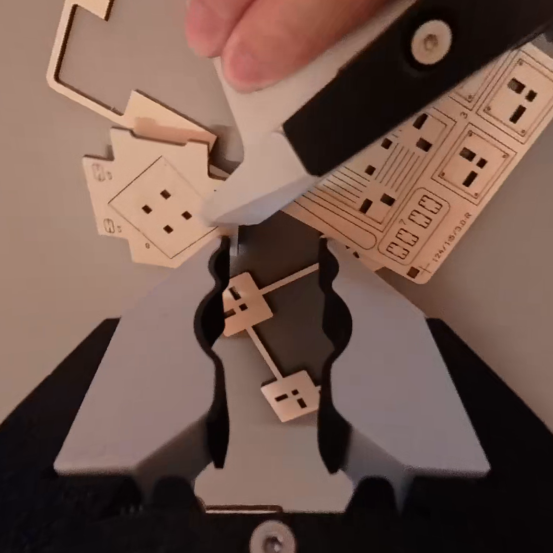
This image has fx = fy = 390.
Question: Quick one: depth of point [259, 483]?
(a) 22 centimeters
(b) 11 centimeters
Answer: a

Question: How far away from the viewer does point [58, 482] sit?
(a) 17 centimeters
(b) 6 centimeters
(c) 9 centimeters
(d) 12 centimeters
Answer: b

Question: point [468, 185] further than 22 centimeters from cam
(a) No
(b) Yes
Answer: a

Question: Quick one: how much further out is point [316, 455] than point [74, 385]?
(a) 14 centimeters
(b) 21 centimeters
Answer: a

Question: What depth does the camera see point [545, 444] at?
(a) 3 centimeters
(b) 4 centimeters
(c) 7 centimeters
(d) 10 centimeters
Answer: c

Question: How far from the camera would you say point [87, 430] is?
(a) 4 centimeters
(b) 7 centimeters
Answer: b

